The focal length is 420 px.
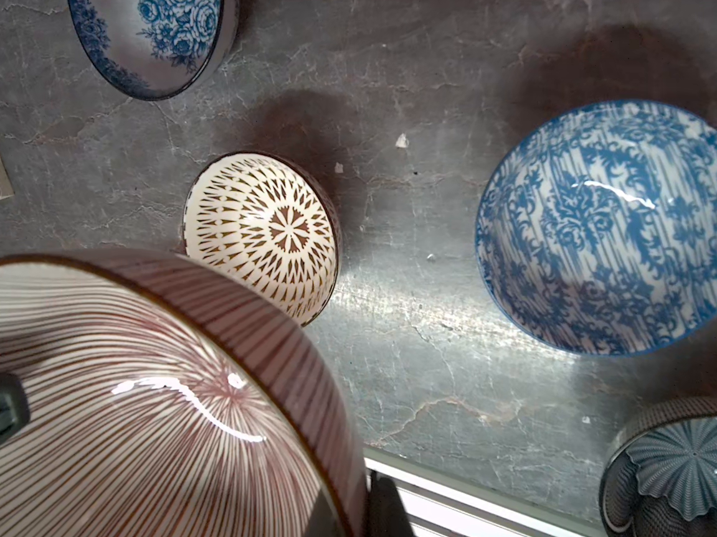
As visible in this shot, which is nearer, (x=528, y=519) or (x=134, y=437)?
(x=134, y=437)

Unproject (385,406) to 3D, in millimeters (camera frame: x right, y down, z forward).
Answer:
(21, 103, 339)

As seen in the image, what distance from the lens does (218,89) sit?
309 millimetres

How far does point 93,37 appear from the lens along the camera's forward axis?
0.895 feet

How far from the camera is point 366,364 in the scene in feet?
1.09

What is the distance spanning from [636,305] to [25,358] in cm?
26.9

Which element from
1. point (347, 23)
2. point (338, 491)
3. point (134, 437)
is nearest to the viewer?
point (338, 491)

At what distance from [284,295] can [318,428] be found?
0.781ft

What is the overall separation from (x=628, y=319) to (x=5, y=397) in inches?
10.29

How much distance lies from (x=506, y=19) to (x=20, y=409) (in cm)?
27.2

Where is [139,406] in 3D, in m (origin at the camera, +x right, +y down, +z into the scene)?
(-0.070, 0.041, 0.134)

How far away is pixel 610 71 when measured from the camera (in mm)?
231

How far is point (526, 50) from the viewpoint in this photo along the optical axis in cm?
24.0

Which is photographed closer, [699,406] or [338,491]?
[338,491]

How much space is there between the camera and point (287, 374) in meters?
0.07

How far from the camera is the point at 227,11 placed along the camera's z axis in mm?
238

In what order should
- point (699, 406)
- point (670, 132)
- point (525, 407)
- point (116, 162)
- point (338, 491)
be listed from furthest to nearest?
point (116, 162), point (525, 407), point (699, 406), point (670, 132), point (338, 491)

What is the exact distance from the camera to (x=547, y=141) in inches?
8.45

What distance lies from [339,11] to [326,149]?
0.264 feet

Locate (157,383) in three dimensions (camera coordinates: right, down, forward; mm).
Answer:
(-64, 34, 134)

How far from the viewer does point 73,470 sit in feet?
0.41

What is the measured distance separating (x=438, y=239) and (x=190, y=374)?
0.19 meters

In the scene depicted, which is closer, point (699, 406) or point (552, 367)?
point (699, 406)
